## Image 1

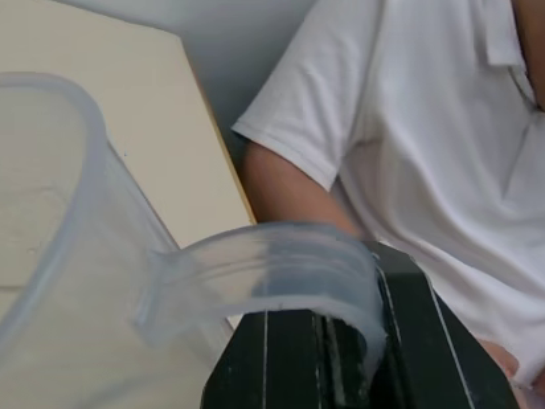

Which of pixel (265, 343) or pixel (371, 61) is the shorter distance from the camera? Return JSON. {"result": "pixel (265, 343)"}
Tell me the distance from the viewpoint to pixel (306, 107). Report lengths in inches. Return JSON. {"result_in": 22.1}
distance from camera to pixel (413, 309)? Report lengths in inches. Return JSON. {"result_in": 2.7}
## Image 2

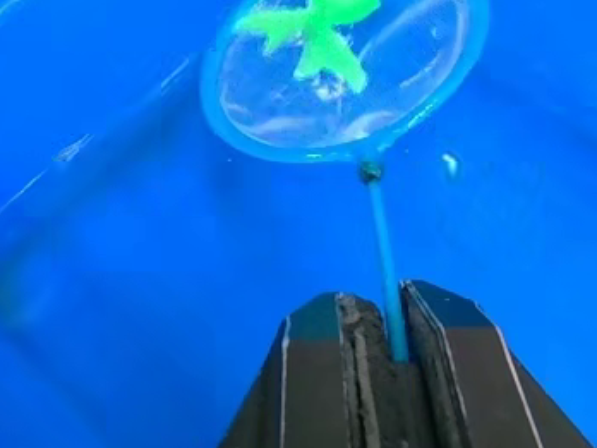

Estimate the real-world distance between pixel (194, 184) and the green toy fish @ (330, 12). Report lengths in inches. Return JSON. {"result_in": 3.4}
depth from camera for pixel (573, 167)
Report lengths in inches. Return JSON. {"result_in": 7.9}
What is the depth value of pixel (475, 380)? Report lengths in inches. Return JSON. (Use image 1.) {"result_in": 2.3}
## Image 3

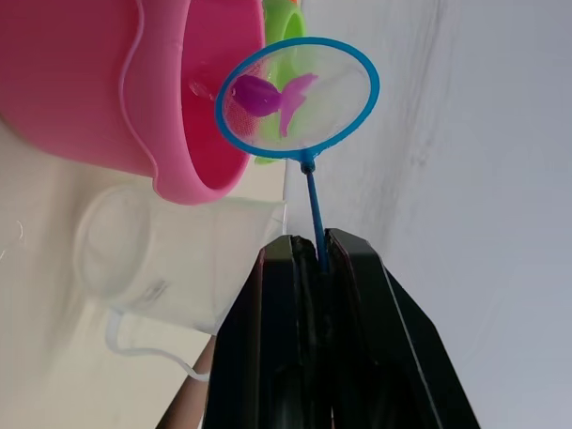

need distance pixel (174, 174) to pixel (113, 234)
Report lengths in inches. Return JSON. {"result_in": 5.2}
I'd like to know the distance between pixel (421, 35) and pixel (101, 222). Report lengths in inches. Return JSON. {"result_in": 25.2}
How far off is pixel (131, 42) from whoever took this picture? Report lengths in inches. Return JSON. {"result_in": 4.5}
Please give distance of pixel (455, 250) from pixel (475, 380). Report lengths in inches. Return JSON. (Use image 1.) {"result_in": 23.3}
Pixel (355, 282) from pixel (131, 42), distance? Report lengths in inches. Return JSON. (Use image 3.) {"result_in": 4.0}
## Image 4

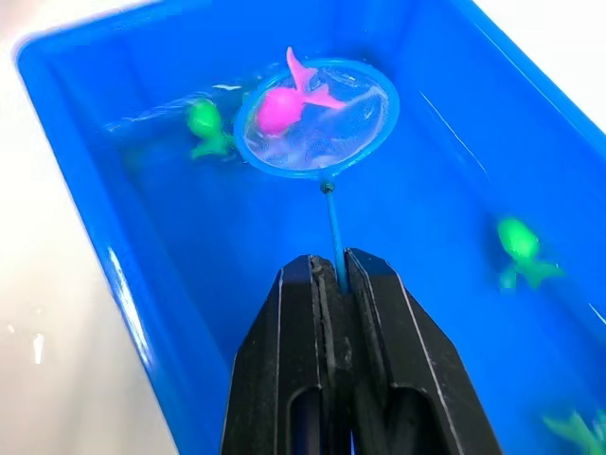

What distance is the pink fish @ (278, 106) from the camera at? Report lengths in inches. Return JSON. {"result_in": 6.5}
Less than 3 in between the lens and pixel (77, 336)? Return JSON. {"result": false}
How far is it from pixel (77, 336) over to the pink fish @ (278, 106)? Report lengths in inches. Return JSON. {"result_in": 5.6}
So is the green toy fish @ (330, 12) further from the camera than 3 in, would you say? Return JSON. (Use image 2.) {"result": true}
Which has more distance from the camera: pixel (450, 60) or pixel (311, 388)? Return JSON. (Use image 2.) {"result": "pixel (450, 60)"}
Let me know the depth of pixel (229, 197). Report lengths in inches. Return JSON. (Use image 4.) {"result_in": 7.7}
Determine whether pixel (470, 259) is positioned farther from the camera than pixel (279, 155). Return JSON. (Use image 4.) {"result": true}
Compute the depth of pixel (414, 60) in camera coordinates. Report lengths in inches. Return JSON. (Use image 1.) {"result_in": 22.4}
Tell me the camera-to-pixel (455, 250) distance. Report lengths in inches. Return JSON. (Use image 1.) {"result_in": 24.2}
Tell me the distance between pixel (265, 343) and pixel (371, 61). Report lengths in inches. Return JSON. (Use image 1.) {"result_in": 21.4}
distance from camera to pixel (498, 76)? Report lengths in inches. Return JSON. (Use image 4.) {"result_in": 6.7}
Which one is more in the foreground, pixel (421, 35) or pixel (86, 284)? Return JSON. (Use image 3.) {"result": "pixel (86, 284)"}
